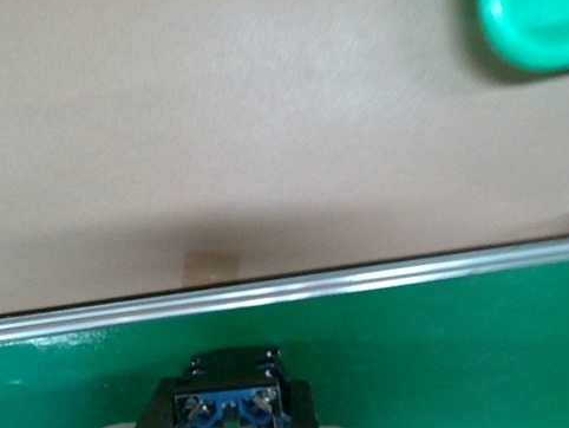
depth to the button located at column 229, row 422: 5.4 inches
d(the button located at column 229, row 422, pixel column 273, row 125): 5.6 inches
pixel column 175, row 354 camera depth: 6.7 inches
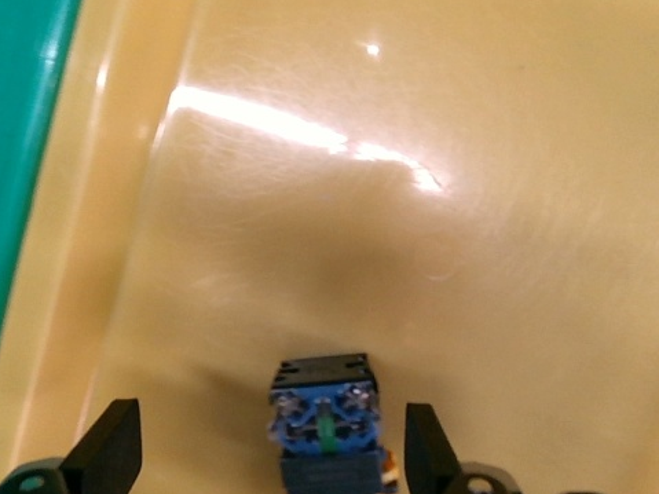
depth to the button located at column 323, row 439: 6.8 inches
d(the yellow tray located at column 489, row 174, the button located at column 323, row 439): 4.2 inches
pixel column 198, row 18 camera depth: 7.2 inches
